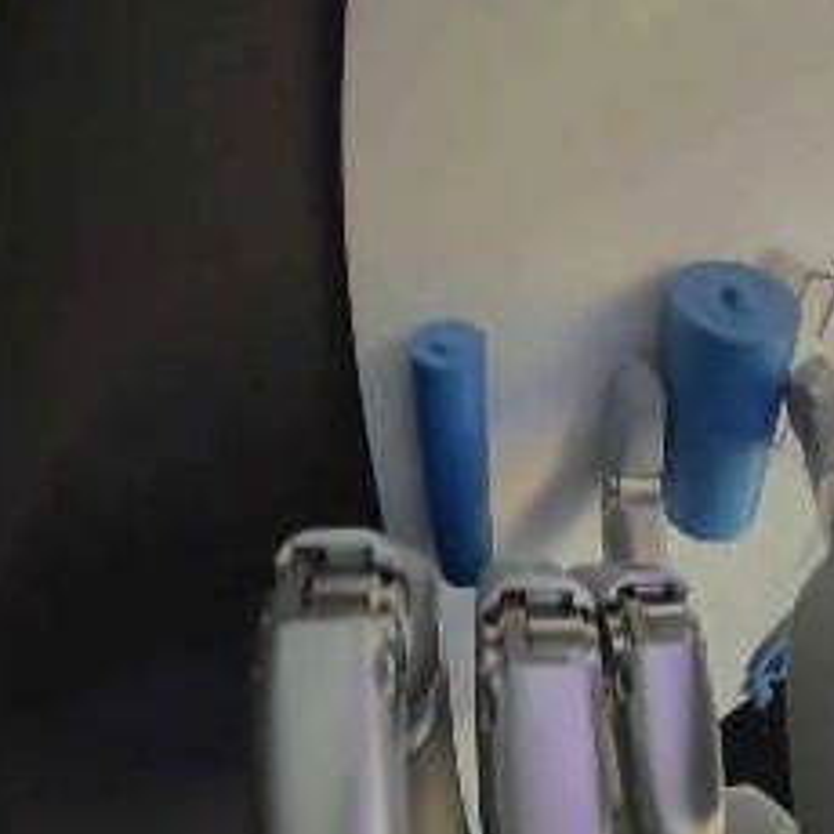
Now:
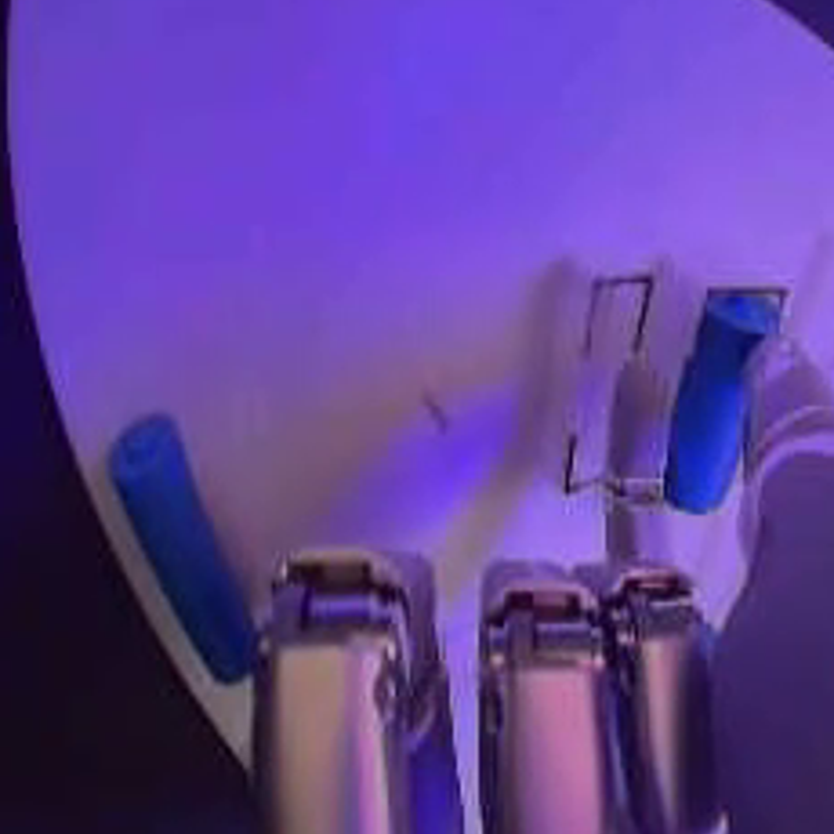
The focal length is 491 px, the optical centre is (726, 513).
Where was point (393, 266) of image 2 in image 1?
[658, 227]
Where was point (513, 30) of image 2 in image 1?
[766, 51]
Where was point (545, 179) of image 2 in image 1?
[772, 177]
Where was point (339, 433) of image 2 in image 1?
[586, 367]
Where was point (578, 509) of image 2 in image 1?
hidden
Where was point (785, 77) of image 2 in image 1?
out of view
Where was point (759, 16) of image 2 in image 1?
out of view
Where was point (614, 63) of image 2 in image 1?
[827, 90]
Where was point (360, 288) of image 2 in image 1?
[630, 240]
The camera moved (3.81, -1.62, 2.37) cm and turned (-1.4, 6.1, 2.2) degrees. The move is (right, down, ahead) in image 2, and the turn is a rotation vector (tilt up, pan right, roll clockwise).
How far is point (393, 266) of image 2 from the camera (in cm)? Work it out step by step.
In image 1: (658, 227)
Lens distortion: too large to triangulate
Estimated depth ≈ 8.2 cm
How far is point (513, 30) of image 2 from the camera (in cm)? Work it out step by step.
In image 1: (766, 51)
Lens distortion: too large to triangulate
Estimated depth ≈ 7.4 cm
